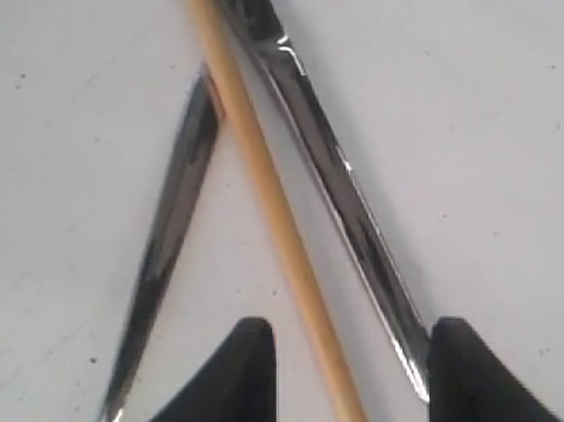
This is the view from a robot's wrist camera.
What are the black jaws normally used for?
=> Gripping and picking up objects
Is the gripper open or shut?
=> Open
I need to know which of point (x=476, y=361) and the point at (x=316, y=143) is farther from the camera.
=> the point at (x=316, y=143)
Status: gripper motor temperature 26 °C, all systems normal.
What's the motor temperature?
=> The gripper motor is at 26 °C.
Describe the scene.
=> A thin, light-brown stick lies diagonally between two shiny metal pieces on a pale, speckled surface. Two dark, blurry gripper fingers show at the bottom edge.
For this image, is the camera closer to point (x=97, y=50) or not, when compared with point (x=499, y=334)?
=> yes
The wooden chopstick at (x=264, y=179) closer than 10 cm to the lens?
=> no
